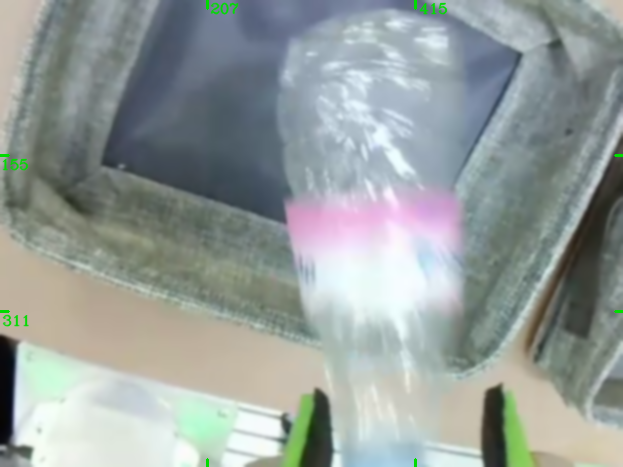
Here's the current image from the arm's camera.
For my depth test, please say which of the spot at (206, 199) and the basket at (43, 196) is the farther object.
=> the spot at (206, 199)
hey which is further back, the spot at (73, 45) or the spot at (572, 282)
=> the spot at (572, 282)
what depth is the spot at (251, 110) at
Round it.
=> 30 cm
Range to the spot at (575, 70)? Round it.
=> 28 cm
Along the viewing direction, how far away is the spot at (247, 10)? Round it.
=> 28 cm
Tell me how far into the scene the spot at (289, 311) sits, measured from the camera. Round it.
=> 28 cm
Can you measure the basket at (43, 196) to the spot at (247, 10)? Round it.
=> 15 cm
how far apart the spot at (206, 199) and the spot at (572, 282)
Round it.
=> 26 cm
